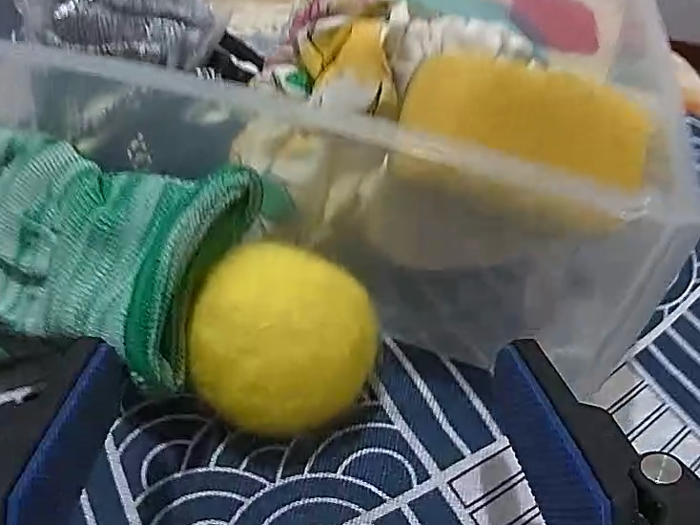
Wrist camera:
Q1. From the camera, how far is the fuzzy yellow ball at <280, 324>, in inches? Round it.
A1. 5 inches

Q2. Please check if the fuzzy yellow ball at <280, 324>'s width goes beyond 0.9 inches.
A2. Yes

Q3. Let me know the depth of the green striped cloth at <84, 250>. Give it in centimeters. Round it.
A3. 14 centimeters

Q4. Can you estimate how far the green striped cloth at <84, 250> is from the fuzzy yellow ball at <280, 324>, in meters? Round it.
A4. 0.05 meters

